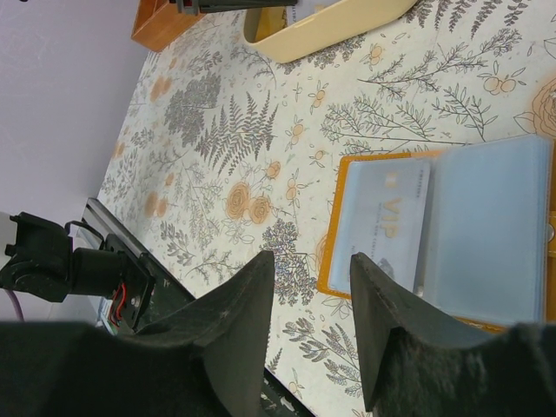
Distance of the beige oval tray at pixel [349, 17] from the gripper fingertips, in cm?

about 22.3 centimetres

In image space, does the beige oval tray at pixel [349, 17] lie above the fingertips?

yes

